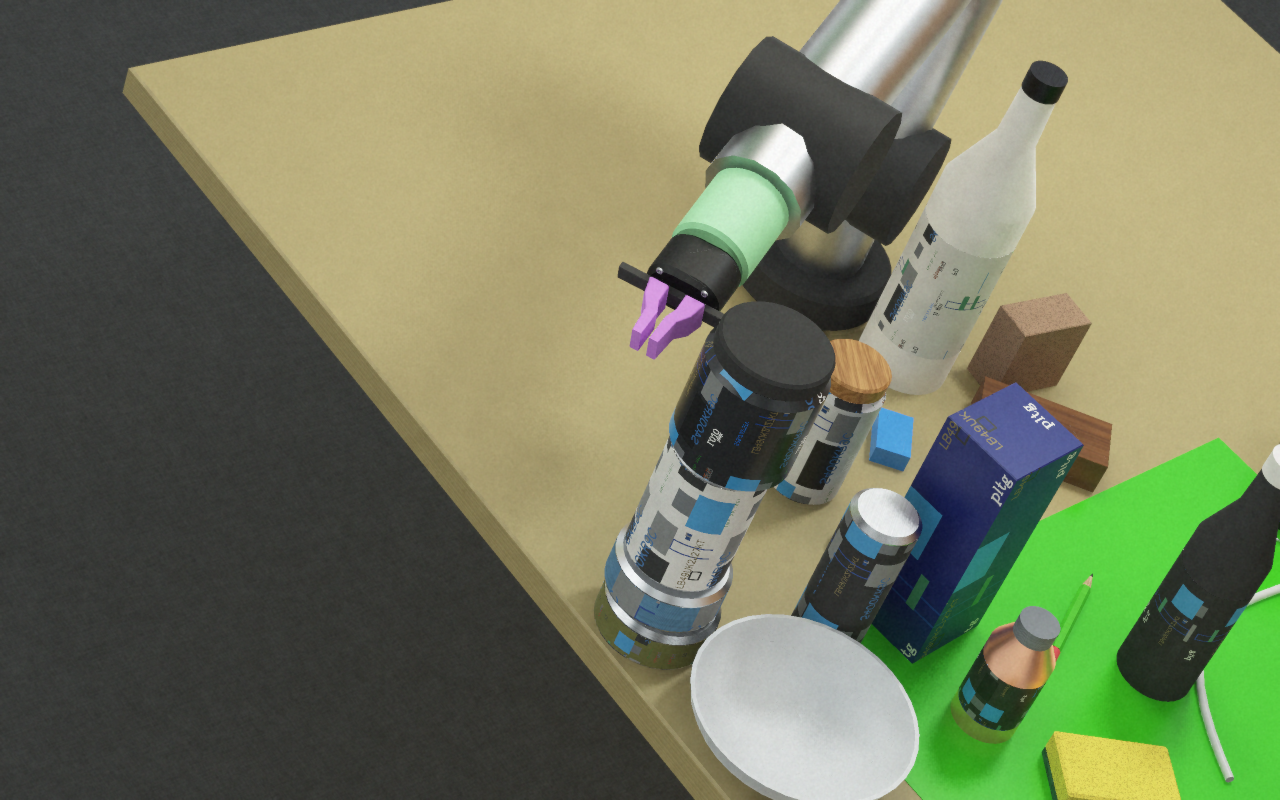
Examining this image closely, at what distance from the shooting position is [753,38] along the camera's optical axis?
2.590m

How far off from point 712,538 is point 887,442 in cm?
33.9

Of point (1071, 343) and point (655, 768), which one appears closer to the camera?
point (1071, 343)

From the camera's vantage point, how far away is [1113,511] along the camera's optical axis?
2.279 m

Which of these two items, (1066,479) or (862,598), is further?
(1066,479)

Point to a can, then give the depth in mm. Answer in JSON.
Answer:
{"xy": [861, 562], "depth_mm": 1991}

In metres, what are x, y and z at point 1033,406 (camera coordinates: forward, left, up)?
(2.022, -0.274, -0.005)

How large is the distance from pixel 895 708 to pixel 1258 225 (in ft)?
2.684

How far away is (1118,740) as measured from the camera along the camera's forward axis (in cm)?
206.3

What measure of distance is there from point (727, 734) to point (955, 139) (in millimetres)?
785

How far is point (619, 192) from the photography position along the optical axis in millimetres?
2373

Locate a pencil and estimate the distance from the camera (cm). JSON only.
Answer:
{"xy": [1072, 615], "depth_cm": 216.5}

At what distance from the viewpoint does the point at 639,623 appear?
1.985 metres

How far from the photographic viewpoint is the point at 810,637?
2031 millimetres

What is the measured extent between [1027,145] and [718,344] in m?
0.428

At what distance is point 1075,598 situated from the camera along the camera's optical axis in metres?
2.182

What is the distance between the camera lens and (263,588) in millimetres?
2785

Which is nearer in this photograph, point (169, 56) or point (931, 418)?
point (931, 418)

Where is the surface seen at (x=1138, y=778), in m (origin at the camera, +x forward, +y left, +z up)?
(2.042, -0.351, -0.266)
